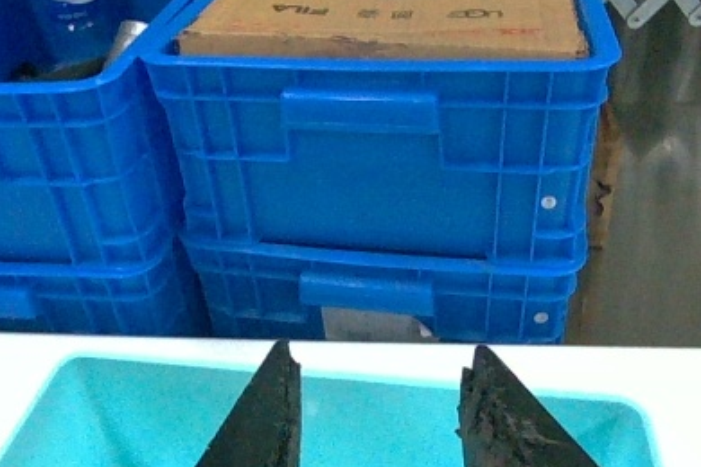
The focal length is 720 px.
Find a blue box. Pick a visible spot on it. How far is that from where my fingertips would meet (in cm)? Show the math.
Where the fingertips would meet: at (375, 368), depth ≈ 10.1 cm
Blue box: at (432, 158), depth ≈ 49.6 cm
Ahead = object depth - fingertip depth = 49.6 - 10.1 = 39.5 cm
Right of the fingertips ≈ 7.4 cm
Down from the fingertips ≈ -5.5 cm
Total distance = √(ahead² + right² + down²) = √(39.5² + 7.4² + (-5.5)²) = 40.6 cm
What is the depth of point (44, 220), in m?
0.547
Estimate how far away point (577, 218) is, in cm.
51.5
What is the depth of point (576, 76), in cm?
44.5
